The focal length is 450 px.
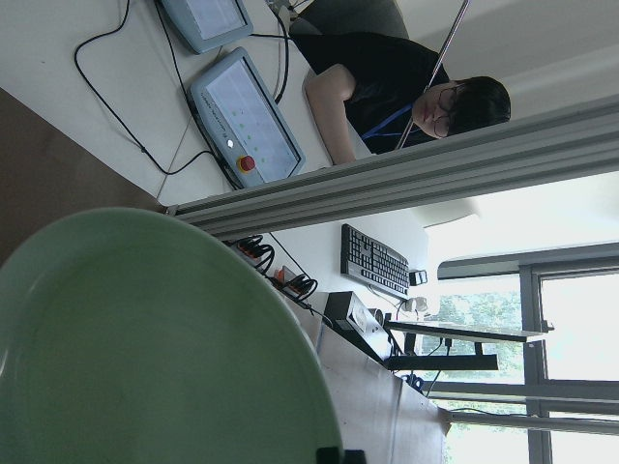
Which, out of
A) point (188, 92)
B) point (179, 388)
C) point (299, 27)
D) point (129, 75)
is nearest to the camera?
point (179, 388)

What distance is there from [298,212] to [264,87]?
55.9 centimetres

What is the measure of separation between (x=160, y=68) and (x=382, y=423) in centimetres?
93.5

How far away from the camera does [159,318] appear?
0.660 feet

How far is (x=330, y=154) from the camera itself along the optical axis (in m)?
1.269

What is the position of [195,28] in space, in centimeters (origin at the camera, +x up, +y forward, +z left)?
(38.9, 84.6, 21.5)

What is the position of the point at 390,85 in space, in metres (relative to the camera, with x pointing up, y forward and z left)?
(0.430, 1.296, -0.231)

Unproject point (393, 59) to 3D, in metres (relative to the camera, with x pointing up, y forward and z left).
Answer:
(0.494, 1.267, -0.234)

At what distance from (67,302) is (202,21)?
0.809m

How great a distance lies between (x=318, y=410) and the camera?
0.191m

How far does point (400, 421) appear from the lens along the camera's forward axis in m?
1.190

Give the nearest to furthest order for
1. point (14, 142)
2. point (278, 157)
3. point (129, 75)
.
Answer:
1. point (14, 142)
2. point (129, 75)
3. point (278, 157)

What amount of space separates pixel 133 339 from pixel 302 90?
3.587ft

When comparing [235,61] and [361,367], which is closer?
[235,61]

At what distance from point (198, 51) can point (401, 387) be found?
3.149 ft

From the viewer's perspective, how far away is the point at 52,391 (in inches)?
7.96

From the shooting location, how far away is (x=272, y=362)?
0.646 ft

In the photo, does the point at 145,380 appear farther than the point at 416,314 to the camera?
No

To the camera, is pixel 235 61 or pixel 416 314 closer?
pixel 235 61

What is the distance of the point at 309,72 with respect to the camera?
1.253 m

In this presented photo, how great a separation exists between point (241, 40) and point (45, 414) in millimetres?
959

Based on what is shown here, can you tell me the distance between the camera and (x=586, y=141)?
0.374m

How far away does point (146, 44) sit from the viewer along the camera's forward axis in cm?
78.4
